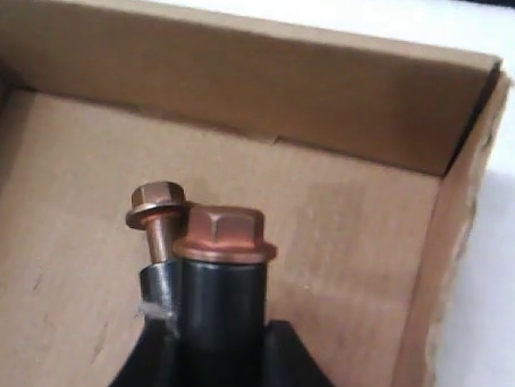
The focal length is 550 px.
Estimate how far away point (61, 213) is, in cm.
16.8
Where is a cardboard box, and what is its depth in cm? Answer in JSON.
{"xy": [20, 106], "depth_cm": 18.2}
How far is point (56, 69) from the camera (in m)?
0.17
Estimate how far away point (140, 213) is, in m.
0.15
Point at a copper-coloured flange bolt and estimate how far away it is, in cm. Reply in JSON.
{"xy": [225, 234], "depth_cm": 10.5}
